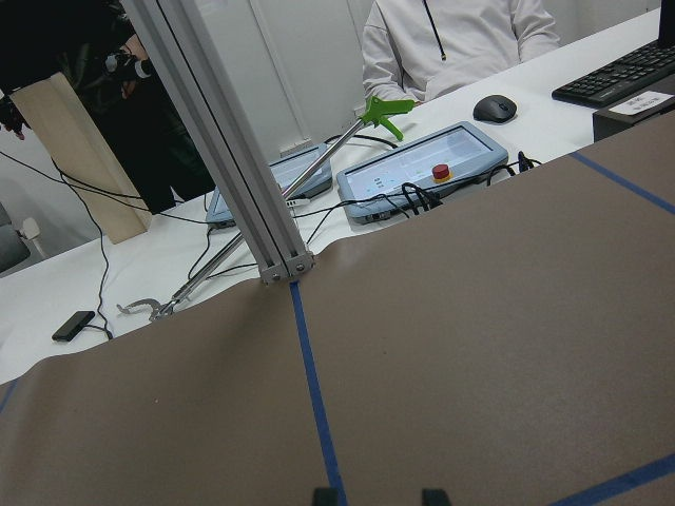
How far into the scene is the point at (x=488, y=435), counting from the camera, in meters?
0.362
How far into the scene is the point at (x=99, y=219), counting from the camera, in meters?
1.178
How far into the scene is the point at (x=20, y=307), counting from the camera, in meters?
1.105
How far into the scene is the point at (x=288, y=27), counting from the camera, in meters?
2.296
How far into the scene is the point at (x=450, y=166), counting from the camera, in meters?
0.888
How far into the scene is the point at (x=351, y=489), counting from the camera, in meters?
0.365
